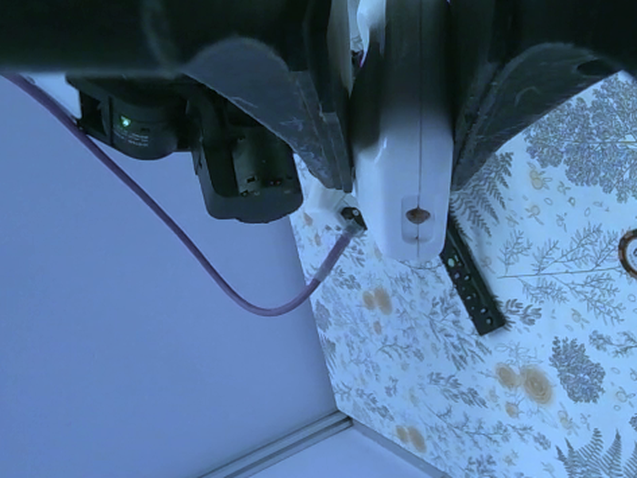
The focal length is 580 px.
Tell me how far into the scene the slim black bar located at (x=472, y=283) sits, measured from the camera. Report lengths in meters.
around 0.563 m
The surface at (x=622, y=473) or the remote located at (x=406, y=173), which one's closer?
the remote located at (x=406, y=173)
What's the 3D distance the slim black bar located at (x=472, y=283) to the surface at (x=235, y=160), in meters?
around 0.270 m
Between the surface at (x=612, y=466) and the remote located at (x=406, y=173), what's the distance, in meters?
around 0.482 m
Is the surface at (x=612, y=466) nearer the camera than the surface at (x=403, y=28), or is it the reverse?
the surface at (x=403, y=28)
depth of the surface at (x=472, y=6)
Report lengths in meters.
around 0.081 m
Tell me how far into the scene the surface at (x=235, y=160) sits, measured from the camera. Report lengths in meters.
around 0.430 m
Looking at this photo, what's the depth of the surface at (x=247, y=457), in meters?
around 0.961 m
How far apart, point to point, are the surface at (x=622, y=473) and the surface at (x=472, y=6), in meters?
around 0.509 m
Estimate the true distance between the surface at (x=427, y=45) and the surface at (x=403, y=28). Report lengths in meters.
around 0.006 m
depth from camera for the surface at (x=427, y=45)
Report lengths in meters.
around 0.109 m
